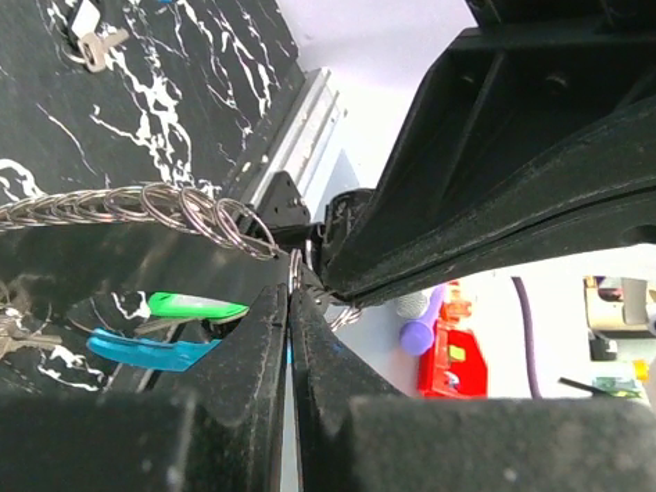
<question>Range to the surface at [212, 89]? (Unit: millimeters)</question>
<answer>around 463 mm</answer>
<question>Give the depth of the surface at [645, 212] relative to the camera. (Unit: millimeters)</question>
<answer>around 127 mm</answer>
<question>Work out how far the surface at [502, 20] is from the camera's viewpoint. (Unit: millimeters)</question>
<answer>around 154 mm</answer>
